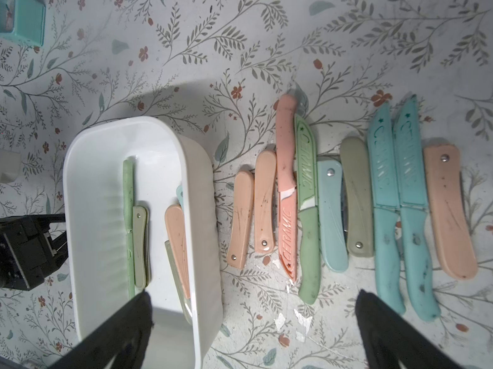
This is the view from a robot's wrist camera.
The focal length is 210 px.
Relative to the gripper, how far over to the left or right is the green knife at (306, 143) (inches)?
right by 1.7 inches
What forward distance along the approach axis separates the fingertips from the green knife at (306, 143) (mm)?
134 millimeters
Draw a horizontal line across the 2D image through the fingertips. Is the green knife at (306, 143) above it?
yes
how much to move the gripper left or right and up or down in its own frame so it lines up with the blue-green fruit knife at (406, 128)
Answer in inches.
right by 4.8 inches, then up by 1.9 inches
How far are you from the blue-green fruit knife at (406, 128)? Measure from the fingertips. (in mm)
172 millimeters
